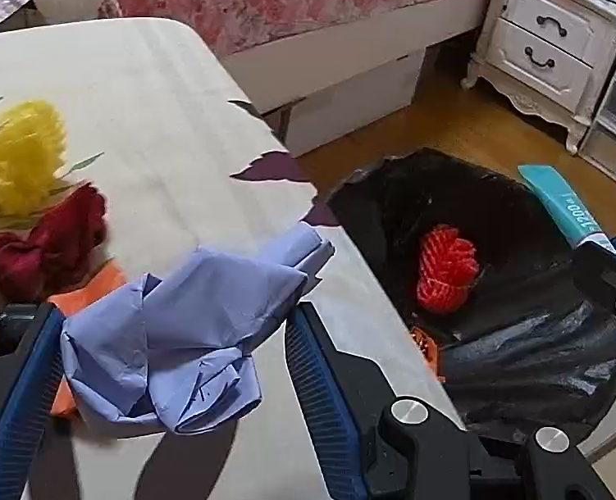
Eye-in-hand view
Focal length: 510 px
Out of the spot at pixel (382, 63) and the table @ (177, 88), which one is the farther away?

That would be the spot at pixel (382, 63).

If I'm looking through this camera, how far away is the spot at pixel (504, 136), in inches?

Roughly 66.3 inches from the viewpoint.

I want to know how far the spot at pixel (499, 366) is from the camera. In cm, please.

Close to 38.9 centimeters.

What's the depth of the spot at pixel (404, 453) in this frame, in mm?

The depth is 78 millimeters.

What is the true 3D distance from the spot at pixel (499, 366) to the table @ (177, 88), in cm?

Close to 32.7 centimeters.

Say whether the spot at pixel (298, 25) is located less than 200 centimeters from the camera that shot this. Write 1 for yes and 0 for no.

1

